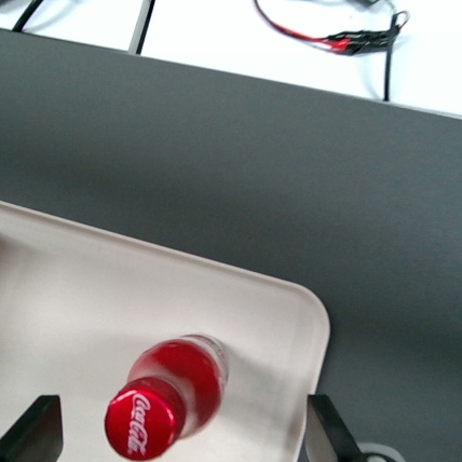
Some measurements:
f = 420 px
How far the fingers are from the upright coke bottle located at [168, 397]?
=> 1.5 centimetres
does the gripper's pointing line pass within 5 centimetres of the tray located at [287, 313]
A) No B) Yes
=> A
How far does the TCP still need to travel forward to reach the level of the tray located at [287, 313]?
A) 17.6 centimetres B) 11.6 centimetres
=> A
